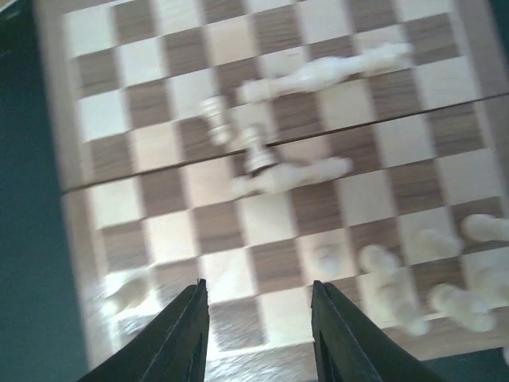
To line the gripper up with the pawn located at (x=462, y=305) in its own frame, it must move five centimetres down.
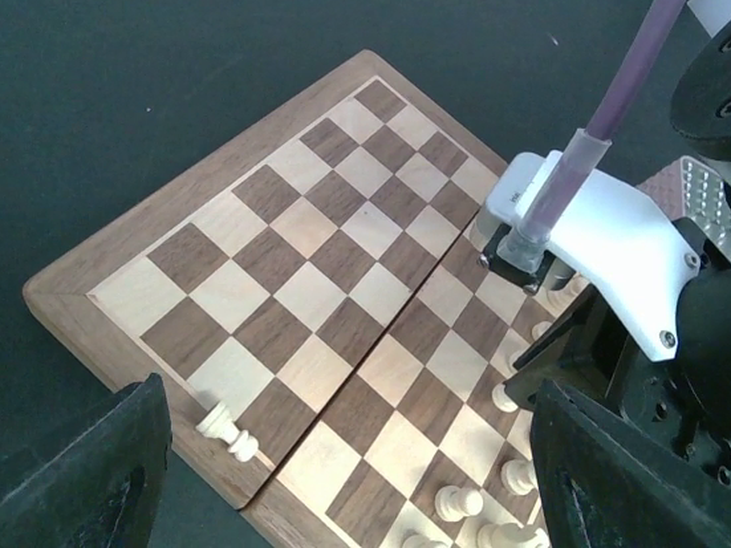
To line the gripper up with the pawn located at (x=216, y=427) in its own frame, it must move eleven centimetres down.
